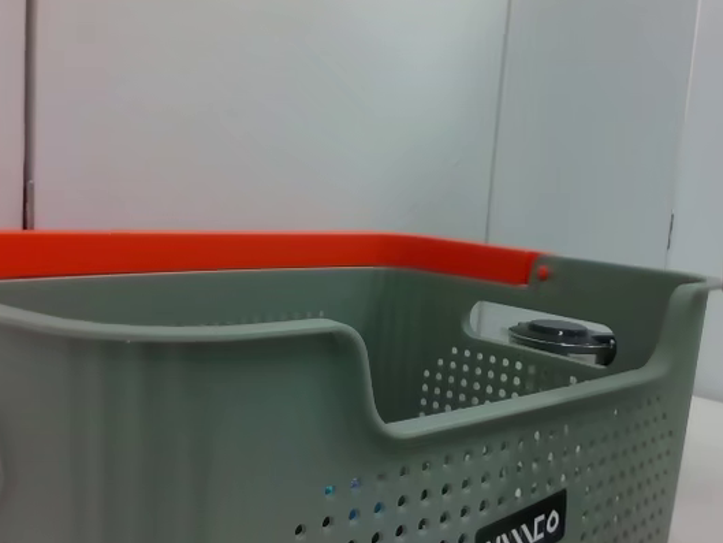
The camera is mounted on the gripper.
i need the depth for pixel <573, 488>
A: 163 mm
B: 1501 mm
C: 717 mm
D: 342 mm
D
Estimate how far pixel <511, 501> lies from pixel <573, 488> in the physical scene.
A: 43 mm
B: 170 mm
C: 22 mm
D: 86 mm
A
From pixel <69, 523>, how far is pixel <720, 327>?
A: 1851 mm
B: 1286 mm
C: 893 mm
C
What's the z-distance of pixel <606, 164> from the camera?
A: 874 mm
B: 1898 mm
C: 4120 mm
A
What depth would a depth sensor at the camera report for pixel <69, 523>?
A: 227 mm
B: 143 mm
A
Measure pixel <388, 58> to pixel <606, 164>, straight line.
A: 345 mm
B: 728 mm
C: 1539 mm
A
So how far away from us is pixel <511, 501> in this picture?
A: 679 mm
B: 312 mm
B
